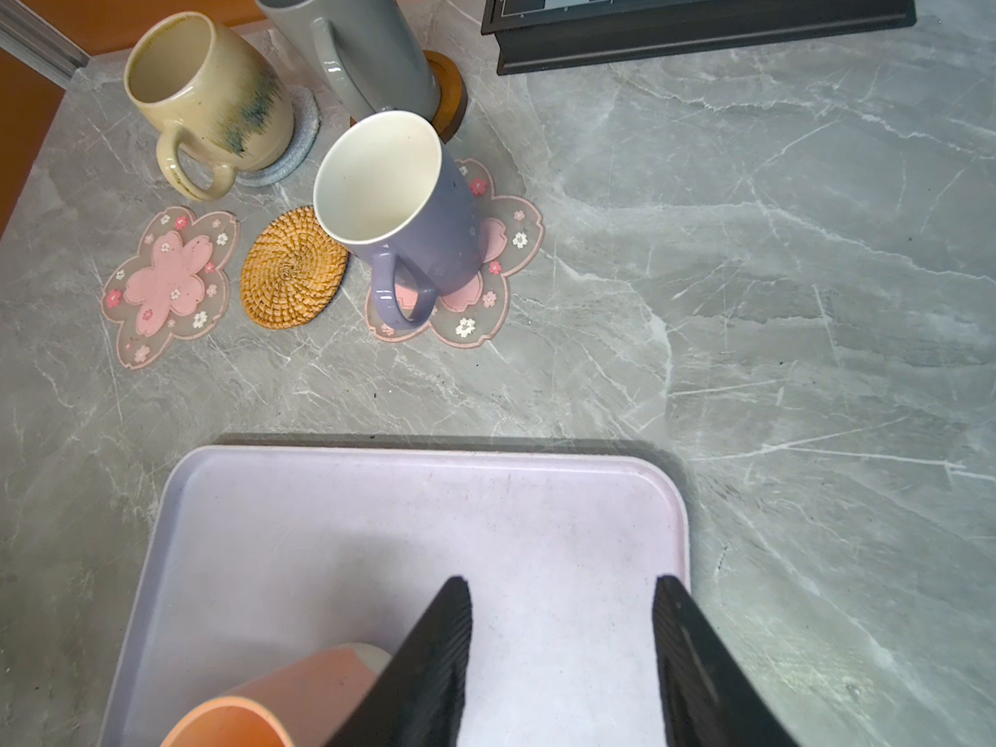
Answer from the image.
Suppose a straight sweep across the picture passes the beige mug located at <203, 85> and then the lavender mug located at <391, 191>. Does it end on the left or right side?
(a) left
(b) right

(b) right

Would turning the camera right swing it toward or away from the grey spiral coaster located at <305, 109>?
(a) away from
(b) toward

(a) away from

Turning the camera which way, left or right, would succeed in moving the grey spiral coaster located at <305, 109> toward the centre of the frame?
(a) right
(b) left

(b) left

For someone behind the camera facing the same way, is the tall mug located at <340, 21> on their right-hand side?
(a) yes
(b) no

(b) no

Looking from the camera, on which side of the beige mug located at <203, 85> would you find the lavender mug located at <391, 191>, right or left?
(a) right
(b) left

(a) right

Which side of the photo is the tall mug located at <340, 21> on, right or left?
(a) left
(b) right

(a) left

